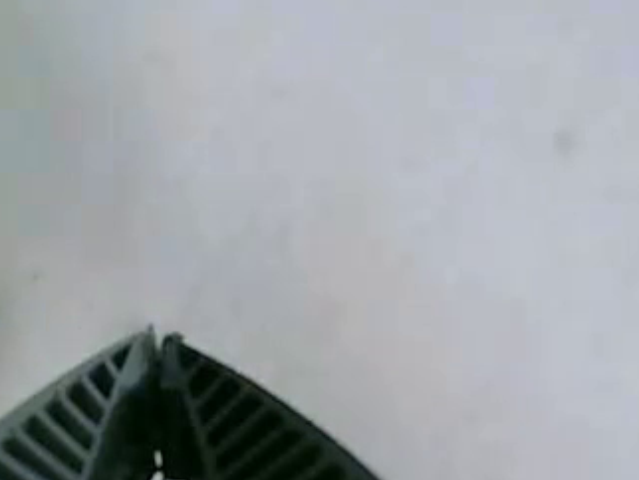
> Depth of the point at column 237, row 330 from the viewer (centimetres)? Use a full sentence.
The distance from the camera to the point at column 237, row 330 is 14.7 centimeters.
> Depth of the point at column 528, row 413 from the viewer (centimetres)? Use a full sentence.
The distance from the camera to the point at column 528, row 413 is 16.6 centimeters.
> Depth of the point at column 229, row 66 from the viewer (centimetres)? Use a full sentence.
The distance from the camera to the point at column 229, row 66 is 14.7 centimeters.
> Depth of the point at column 366, row 94 from the viewer (centimetres)? Use a full sentence.
The distance from the camera to the point at column 366, row 94 is 15.6 centimeters.
> Depth of the point at column 280, row 58 from the viewer (centimetres)? Use a full sentence.
The distance from the camera to the point at column 280, row 58 is 15.0 centimeters.
> Depth of the point at column 233, row 360 from the viewer (centimetres)? Use a full sentence.
The distance from the camera to the point at column 233, row 360 is 14.7 centimeters.
